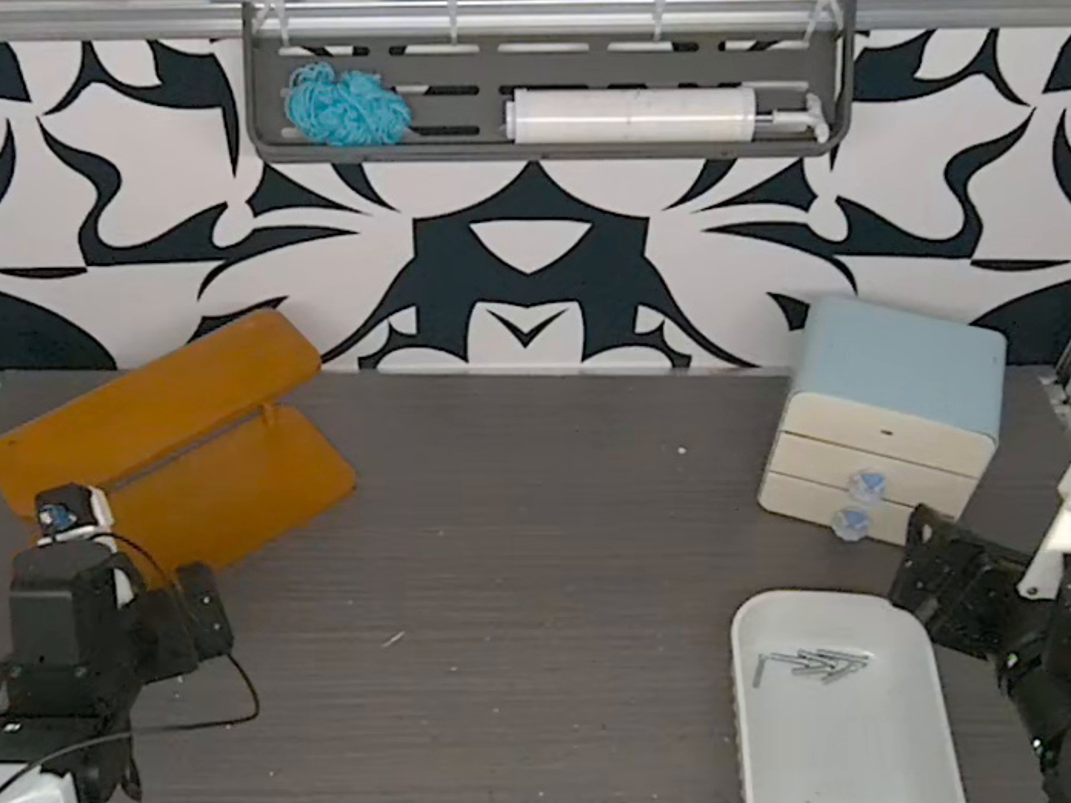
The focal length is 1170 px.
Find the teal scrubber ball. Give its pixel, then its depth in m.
(326, 100), 0.921 m
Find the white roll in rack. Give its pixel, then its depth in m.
(531, 116), 0.917 m
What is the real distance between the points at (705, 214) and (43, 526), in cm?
69.0
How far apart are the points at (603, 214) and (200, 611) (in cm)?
56.7
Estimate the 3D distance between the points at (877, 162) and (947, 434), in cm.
27.9
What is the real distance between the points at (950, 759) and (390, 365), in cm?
67.1
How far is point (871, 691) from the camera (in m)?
0.99
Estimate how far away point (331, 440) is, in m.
1.16
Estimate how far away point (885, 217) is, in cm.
112.9
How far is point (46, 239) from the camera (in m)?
1.12
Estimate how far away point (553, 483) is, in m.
1.14
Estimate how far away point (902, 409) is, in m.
0.99
